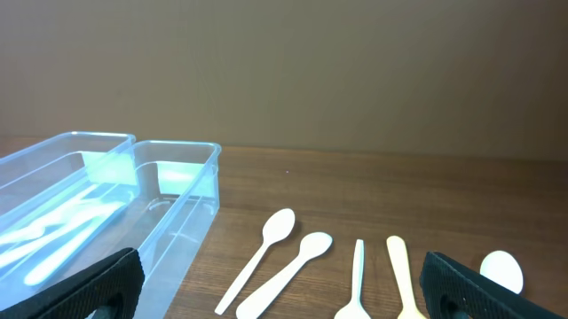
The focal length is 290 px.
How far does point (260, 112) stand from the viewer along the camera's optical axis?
0.615 metres

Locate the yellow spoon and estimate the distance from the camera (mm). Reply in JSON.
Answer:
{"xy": [401, 275], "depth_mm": 320}

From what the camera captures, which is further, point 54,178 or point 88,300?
point 54,178

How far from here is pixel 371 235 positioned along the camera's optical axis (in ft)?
1.260

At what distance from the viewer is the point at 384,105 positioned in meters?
0.575

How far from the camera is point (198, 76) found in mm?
595

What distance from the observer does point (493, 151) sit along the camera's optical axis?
0.591 metres

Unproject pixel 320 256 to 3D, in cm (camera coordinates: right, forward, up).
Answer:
(4.8, 34.8, -11.9)

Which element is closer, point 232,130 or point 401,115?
point 401,115

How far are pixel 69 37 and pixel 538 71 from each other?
2.978 feet

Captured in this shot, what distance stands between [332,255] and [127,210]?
30.8 cm

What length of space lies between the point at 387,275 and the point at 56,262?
38.2 cm

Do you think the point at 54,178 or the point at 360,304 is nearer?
the point at 360,304

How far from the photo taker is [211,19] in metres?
0.539

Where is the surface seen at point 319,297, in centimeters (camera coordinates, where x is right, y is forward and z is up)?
(4.0, 29.7, -14.4)

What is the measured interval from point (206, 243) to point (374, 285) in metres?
0.208

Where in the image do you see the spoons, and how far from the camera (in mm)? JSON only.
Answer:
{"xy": [279, 226], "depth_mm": 383}

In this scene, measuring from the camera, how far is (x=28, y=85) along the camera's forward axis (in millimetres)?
653

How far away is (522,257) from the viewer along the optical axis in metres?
0.346
